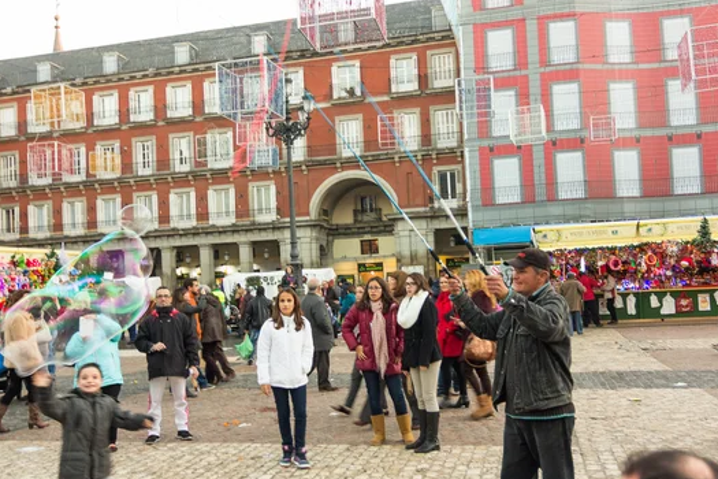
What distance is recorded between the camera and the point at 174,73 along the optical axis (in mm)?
40170

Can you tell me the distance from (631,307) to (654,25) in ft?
49.3

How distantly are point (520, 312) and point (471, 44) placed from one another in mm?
28478

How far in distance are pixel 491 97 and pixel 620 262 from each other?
802 cm

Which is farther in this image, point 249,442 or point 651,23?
point 651,23

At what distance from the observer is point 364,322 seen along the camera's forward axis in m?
7.00

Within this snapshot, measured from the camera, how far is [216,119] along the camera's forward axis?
39293 millimetres

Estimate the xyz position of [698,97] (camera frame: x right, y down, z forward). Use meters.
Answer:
(14.26, -5.95, 29.05)

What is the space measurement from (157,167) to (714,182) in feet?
95.8

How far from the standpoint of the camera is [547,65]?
29489mm

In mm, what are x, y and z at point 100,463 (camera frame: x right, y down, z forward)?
(-1552, 1343, 4115)

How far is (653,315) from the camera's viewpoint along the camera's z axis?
1944 cm

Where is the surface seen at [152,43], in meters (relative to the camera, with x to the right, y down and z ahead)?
(-13.28, -12.62, 44.61)

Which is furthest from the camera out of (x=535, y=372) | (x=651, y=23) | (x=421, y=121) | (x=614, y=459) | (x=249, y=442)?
(x=421, y=121)

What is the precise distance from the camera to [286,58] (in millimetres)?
38376

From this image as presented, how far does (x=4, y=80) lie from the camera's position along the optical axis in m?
45.4

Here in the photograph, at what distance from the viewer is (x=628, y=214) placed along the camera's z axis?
29.0 meters

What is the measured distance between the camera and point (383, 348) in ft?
21.9

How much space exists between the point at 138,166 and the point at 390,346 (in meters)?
37.1

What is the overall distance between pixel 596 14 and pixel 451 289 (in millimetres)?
27982

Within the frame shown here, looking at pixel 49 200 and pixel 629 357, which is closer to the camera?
pixel 629 357

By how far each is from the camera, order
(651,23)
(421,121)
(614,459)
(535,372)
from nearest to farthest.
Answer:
(535,372) → (614,459) → (651,23) → (421,121)
